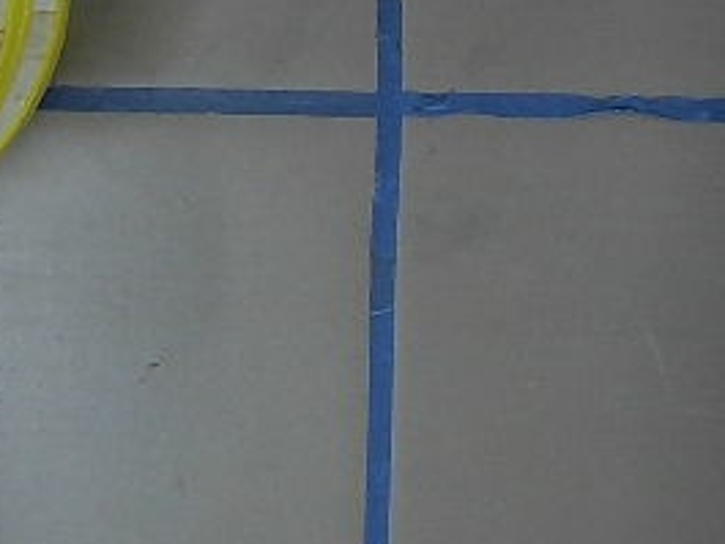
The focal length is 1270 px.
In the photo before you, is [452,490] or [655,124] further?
[452,490]

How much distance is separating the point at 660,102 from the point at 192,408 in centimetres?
22.7

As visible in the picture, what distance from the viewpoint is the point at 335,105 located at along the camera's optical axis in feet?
1.653

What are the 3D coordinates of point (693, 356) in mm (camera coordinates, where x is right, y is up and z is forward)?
(134, -34, 522)

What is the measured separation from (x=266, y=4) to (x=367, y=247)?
106 mm

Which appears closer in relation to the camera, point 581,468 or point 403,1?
point 403,1

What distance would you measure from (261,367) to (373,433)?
0.054 metres

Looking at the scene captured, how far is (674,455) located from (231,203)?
20.9 cm

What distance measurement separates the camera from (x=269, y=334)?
52.4 centimetres

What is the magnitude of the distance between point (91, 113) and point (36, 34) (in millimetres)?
50

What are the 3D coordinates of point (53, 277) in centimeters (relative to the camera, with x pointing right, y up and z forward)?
(-12.7, -0.2, 52.0)

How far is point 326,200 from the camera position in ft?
1.679

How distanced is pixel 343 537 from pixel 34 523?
13.0cm

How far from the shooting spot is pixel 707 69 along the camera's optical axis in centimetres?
49.8

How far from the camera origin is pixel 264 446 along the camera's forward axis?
1.749 ft

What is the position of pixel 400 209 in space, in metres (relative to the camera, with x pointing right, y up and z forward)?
(0.015, 0.025, 0.512)

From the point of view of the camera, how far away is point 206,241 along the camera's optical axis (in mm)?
516

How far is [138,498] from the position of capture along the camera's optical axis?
53.9cm

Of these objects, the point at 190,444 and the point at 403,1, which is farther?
the point at 190,444

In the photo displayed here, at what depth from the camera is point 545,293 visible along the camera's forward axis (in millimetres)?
518

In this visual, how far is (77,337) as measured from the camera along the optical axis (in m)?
0.525
